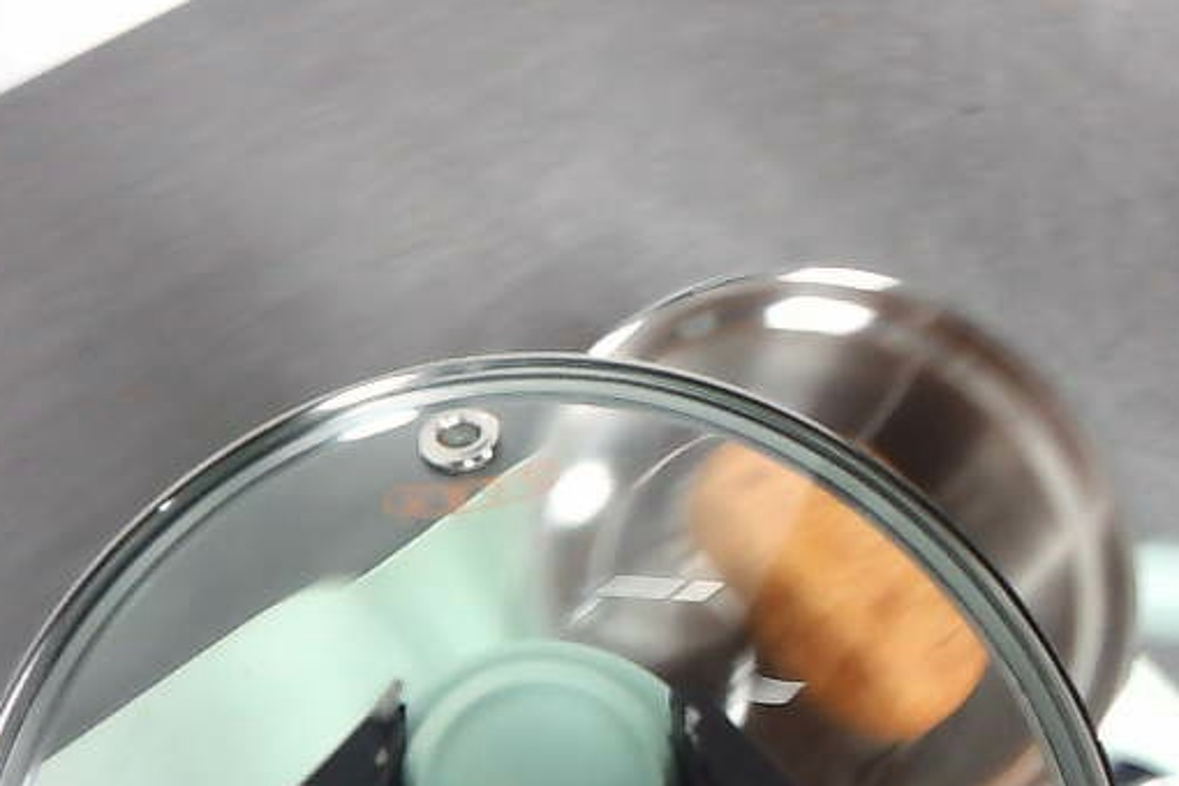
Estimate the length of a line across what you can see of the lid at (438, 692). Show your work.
Real size ~ 14.9 cm
Edge pixels: (7, 696), (1068, 687)
Size in pixels = sqrt((1068 - 7)**2 + (696 - 687)**2) = 1061 px
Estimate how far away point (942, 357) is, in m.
0.305
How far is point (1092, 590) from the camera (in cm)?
26.9
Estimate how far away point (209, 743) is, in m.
0.268
